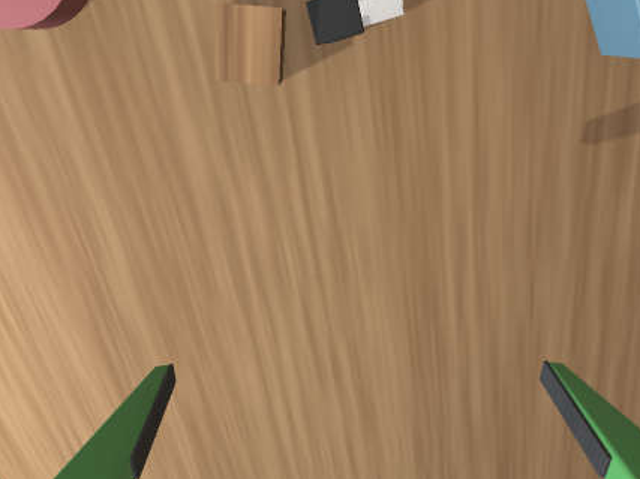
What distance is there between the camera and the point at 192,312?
22.9 centimetres

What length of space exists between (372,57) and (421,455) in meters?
0.213

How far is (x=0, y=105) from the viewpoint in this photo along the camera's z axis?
190 millimetres

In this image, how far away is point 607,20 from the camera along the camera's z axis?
169 millimetres

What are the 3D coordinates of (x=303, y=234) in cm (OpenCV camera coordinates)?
(-0.8, -0.2, 21.3)

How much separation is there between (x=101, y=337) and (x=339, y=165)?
0.147 m

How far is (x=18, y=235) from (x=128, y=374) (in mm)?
87

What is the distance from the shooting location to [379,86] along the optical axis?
0.618 ft

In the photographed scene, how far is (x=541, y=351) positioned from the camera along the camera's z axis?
0.785 feet

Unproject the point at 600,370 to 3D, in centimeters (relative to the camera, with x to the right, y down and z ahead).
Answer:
(14.3, 6.7, 24.4)

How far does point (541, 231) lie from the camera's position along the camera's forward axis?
0.700ft

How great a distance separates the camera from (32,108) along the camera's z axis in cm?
19.1

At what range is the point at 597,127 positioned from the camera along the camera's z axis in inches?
7.69

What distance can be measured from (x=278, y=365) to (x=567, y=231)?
5.94 inches
